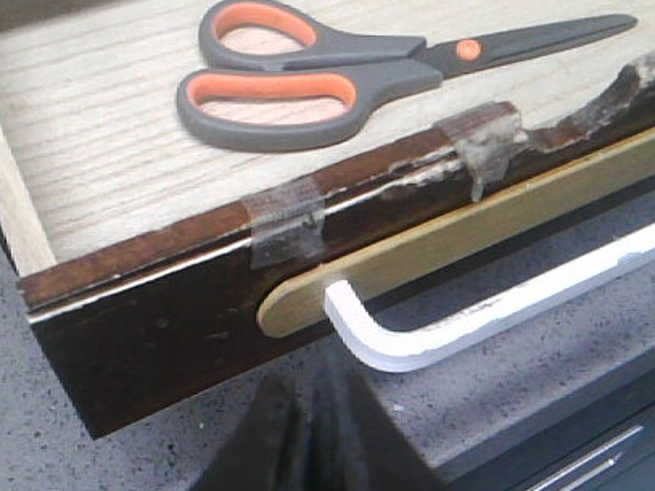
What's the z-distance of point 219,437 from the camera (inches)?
It's roughly 14 inches from the lens.
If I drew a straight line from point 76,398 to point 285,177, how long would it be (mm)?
My estimate is 119 millimeters.
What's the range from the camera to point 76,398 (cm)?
The depth is 20 centimeters.
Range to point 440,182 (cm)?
Depth: 21 centimeters.
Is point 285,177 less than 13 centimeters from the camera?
no
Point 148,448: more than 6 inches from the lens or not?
yes
